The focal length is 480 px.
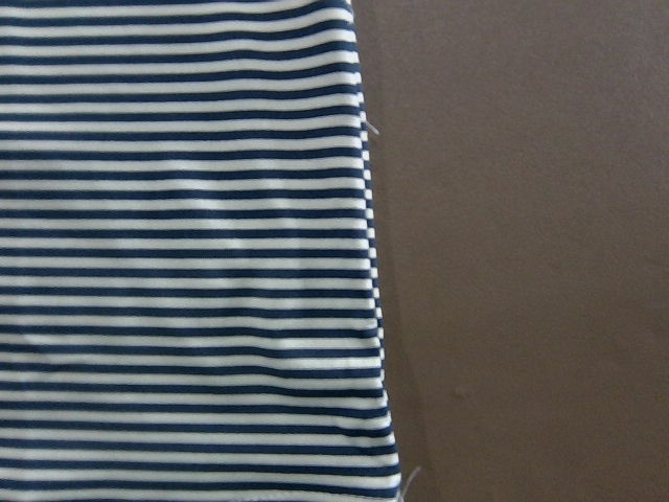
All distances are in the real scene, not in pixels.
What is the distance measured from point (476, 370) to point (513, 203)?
0.055m

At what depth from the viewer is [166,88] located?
0.519 feet

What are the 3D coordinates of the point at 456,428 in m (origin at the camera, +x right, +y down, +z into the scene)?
(0.038, 0.057, 0.154)

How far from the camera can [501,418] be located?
154 mm

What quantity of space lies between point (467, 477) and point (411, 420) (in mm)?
25

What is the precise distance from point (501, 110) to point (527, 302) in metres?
0.063

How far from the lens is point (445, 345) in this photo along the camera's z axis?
6.12 inches

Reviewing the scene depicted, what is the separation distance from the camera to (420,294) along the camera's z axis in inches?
6.14

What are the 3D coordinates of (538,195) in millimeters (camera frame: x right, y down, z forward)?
(66, -18, 156)

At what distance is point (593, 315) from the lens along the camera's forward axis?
15.6cm

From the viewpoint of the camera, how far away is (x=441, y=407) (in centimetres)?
15.5

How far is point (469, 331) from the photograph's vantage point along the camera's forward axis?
0.156 metres

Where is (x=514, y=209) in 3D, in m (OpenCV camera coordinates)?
(0.058, -0.013, 0.156)

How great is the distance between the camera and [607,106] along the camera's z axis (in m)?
0.157

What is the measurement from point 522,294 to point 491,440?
0.048 metres

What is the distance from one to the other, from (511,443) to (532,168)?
8.8cm

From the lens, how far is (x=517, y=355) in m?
0.155

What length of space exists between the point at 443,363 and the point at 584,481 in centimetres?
5.8
